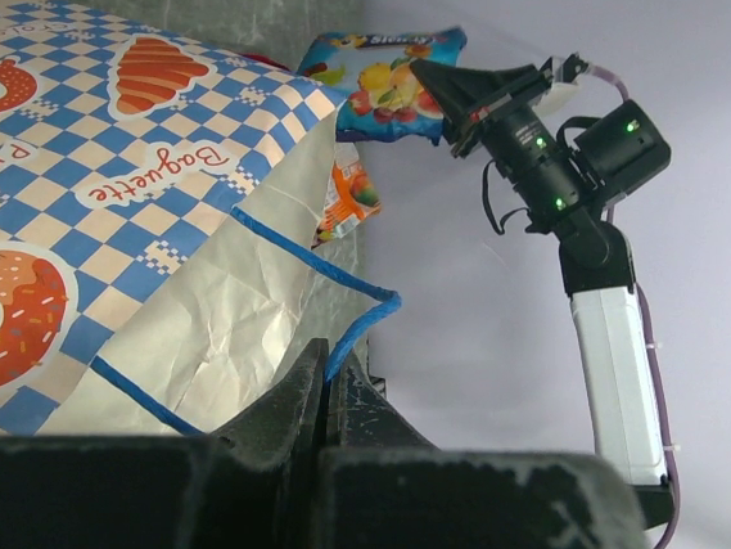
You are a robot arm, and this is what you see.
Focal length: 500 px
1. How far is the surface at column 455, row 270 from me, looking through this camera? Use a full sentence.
Relative to the camera, the surface at column 455, row 270 sits at a depth of 84 cm.
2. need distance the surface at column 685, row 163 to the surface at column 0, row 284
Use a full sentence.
The direct distance between the surface at column 685, row 163 and the surface at column 0, row 284 works out to 74 cm.
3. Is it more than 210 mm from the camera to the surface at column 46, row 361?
No
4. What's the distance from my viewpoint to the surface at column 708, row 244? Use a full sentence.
From where the picture was taken, the surface at column 708, row 244 is about 66 cm away.
